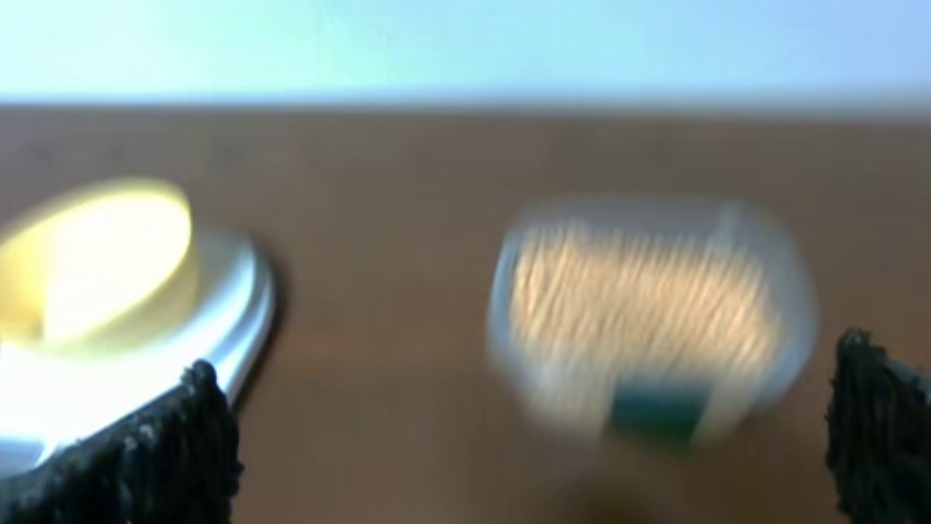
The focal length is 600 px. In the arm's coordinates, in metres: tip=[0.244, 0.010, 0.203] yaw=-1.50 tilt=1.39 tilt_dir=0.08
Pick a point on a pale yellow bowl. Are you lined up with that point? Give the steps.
Pale yellow bowl: pixel (78, 280)
Going straight down, the gripper lands: below the image
Gap right in the image ≈ -0.280 m
Gap up in the image ≈ 0.216 m
Image right, in the arm's axes = (cos(yaw), sin(yaw)) = (cos(-1.50), sin(-1.50)) = (0.071, -0.997)
Image up, in the arm's axes = (-sin(yaw), cos(yaw)) = (0.997, 0.071)
Move = gap right × image right + gap up × image up = -0.280 × (0.071, -0.997) + 0.216 × (0.997, 0.071) = (0.195, 0.294) m
Goal = tip + move = (0.244, 0.010) + (0.195, 0.294) = (0.439, 0.304) m
Distance to move = √(0.195² + 0.294²) = 0.353 m
Lined up (within 0.02 m)? 0.353 ≥ 0.02, so no
